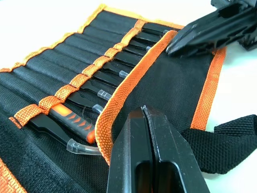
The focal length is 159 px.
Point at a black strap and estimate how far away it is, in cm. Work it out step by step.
Pixel: (225, 136)
Edges: (218, 124), (228, 171)
Span in pixels = sqrt((228 - 218)^2 + (171 - 124)^2) = 48 px
Real span: about 2.7 cm
Distance = focal length * real span / span in pixels = 159 * 2.7 / 48 = 8.9 cm
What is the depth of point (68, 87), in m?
0.11
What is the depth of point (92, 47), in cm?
14.3
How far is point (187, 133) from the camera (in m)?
0.09
